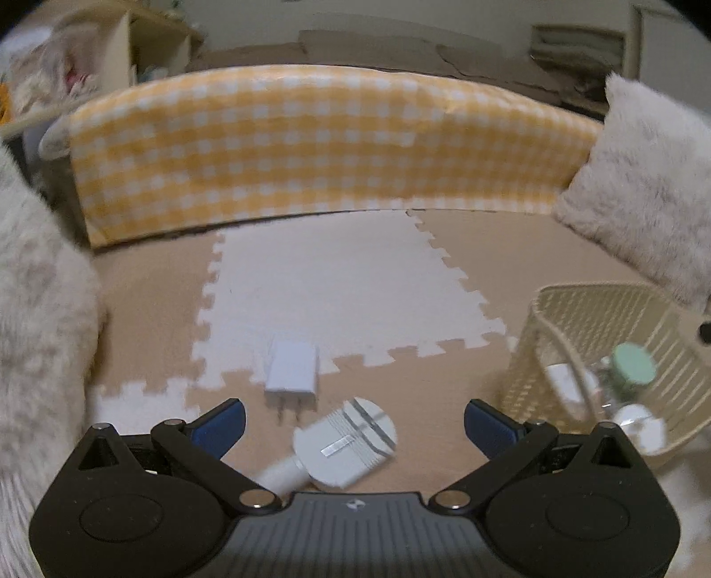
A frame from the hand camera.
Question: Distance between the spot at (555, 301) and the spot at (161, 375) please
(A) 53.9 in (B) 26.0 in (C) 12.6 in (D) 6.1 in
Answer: (C) 12.6 in

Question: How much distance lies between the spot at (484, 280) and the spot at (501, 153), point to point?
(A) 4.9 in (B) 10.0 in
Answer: (B) 10.0 in

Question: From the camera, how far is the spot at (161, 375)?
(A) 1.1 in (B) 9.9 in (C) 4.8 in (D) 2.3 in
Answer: (B) 9.9 in

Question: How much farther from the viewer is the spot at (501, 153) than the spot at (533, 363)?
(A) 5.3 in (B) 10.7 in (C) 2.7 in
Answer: (B) 10.7 in

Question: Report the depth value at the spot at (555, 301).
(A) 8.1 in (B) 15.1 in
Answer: (A) 8.1 in

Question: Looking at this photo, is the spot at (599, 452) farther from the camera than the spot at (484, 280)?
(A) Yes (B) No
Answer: (B) No

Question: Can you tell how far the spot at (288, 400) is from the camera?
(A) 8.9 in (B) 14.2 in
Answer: (A) 8.9 in

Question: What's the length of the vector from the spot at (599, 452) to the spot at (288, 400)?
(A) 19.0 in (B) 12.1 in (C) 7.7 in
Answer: (C) 7.7 in

